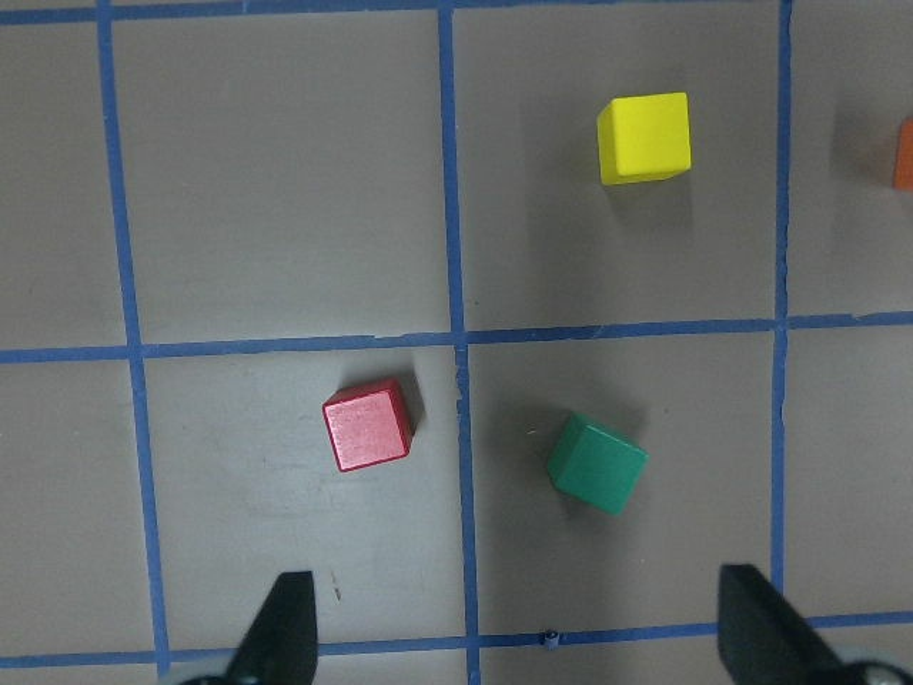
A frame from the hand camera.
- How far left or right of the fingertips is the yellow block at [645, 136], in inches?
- Right: 4.1 in
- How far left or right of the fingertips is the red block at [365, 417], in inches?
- Left: 3.0 in
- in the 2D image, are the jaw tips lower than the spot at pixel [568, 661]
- No
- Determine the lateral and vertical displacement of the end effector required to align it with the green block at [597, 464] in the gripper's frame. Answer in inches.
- Right: 3.1 in and down: 2.2 in
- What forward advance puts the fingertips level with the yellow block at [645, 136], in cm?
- 28.8 cm
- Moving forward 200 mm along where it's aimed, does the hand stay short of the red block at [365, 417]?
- Yes
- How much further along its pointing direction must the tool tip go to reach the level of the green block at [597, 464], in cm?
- 28.3 cm
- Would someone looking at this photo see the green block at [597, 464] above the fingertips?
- Yes
